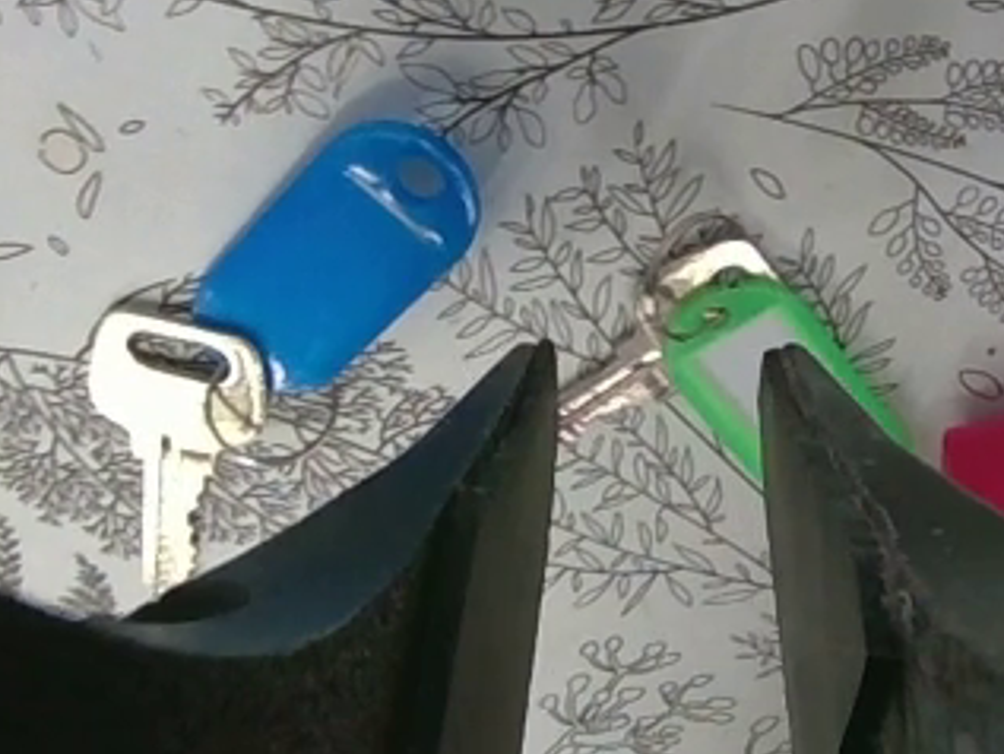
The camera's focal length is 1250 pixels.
> For a two-finger grasp, how wide is the blue key seen at (372, 223)? (Unit: centimeters) Return JSON.
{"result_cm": 2.1}
> What's the camera's distance to the blue key seen at (372, 223)? (Unit: centimeters) Return JSON.
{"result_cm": 15.7}
